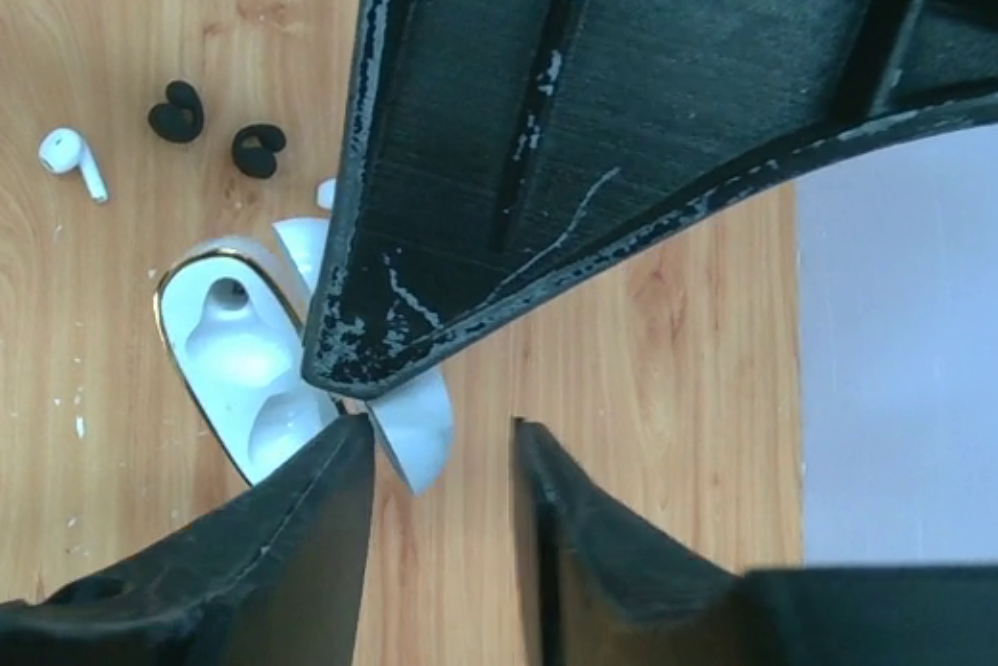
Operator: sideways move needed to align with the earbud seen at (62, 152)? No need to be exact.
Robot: left: 16 cm
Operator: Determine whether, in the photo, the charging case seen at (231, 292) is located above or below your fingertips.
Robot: above
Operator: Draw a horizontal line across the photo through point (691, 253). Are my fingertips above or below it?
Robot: below
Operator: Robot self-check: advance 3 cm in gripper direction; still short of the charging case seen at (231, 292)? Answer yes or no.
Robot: no
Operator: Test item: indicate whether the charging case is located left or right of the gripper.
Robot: left
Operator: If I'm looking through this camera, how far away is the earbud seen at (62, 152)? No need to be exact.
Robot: approximately 33 cm
